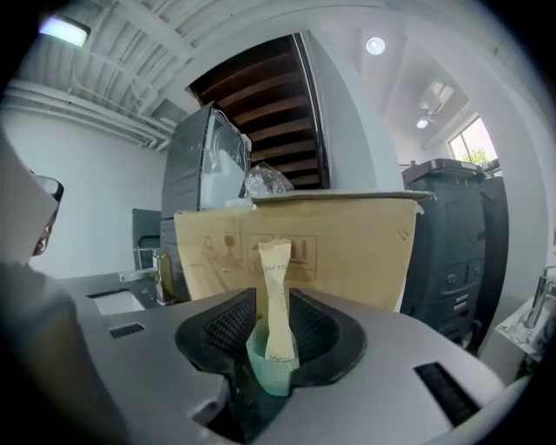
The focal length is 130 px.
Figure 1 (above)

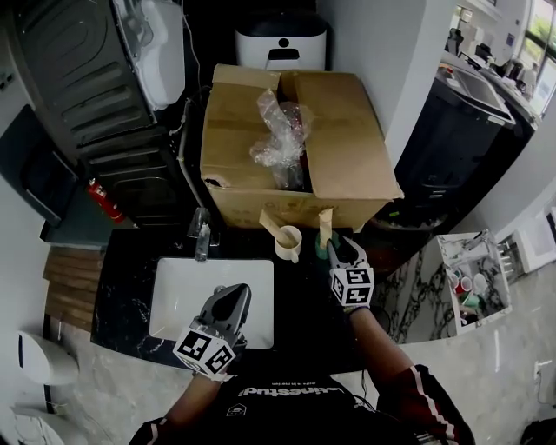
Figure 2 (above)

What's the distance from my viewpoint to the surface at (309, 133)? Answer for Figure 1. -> 142.4 centimeters
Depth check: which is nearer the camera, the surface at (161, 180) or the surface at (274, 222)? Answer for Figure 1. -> The surface at (274, 222)
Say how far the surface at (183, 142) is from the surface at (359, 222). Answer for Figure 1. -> 113.1 centimeters
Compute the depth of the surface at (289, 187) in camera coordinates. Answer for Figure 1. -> 38.9 centimeters
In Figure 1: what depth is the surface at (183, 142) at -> 74.1 centimeters
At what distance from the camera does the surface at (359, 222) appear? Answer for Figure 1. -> 14.5 centimeters
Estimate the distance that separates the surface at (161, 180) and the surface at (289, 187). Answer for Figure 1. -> 258.4 centimeters
